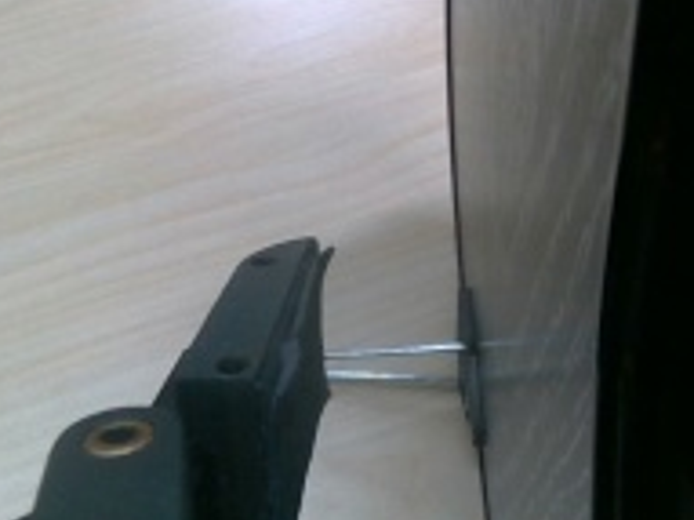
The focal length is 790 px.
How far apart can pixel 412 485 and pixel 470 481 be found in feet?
0.060

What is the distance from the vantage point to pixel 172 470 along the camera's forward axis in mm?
66

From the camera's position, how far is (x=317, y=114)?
30.9 cm

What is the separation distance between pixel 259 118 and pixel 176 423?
0.245m

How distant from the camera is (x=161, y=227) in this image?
0.918ft

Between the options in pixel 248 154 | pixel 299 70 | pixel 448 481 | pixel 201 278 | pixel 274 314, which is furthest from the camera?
pixel 299 70

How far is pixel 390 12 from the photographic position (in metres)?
0.340

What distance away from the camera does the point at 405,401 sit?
0.254m

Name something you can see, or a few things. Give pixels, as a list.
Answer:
- small wire hanger [430,350]
- plaque [648,180]

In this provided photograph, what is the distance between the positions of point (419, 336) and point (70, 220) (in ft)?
0.416

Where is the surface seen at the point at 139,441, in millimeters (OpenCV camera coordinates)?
(-18, 16, 70)

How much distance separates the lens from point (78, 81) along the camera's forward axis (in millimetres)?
309

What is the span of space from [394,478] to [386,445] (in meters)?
0.010

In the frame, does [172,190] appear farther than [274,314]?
Yes

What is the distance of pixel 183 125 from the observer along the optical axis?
30.2cm

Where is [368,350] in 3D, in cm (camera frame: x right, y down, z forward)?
(0.8, 3.0, 26.2)

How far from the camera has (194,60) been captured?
318 millimetres

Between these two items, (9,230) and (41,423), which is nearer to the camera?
(41,423)
